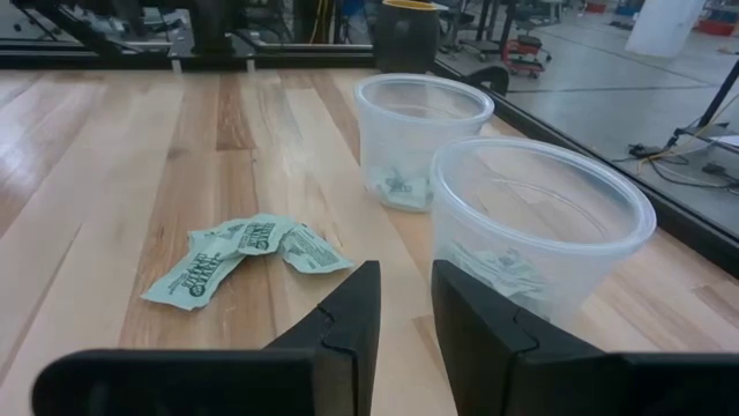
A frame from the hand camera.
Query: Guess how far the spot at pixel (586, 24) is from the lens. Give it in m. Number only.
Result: 4.669
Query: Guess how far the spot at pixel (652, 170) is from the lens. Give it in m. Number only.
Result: 2.425
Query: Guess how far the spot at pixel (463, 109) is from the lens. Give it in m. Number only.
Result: 0.320
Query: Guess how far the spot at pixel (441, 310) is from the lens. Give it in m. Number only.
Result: 0.095
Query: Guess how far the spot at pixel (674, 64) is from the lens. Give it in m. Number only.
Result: 4.165
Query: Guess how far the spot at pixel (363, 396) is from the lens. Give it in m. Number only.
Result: 0.070
